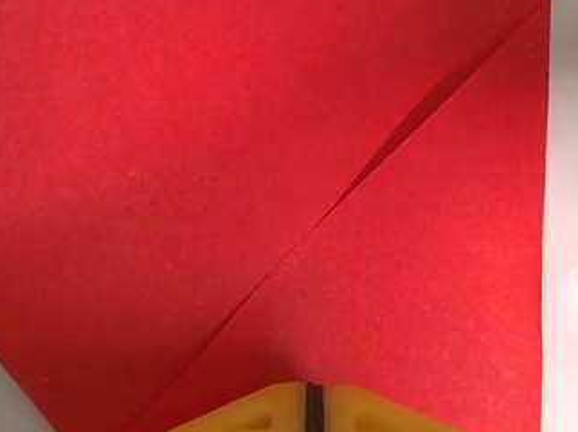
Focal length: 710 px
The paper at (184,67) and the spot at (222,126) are 0.4 inches apart.
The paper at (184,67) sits 3.7 inches from the camera.
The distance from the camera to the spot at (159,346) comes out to 3.6 inches.
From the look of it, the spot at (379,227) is 4.1 inches from the camera.
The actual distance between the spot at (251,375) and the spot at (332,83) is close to 1.7 inches.
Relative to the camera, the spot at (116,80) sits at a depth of 3.6 inches.
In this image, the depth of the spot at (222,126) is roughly 3.8 inches.
